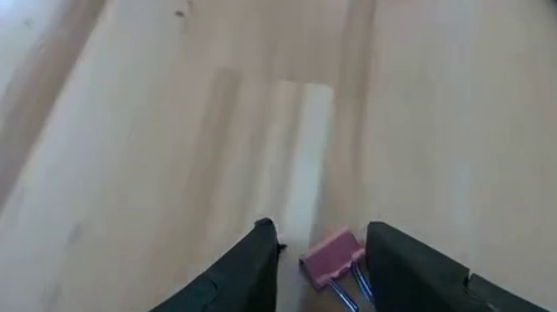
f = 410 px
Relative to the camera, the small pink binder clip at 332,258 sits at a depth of 11 centimeters.
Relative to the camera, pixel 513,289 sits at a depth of 10 centimeters.
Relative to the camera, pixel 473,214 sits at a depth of 11 centimeters.
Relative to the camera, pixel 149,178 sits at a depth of 12 centimeters.
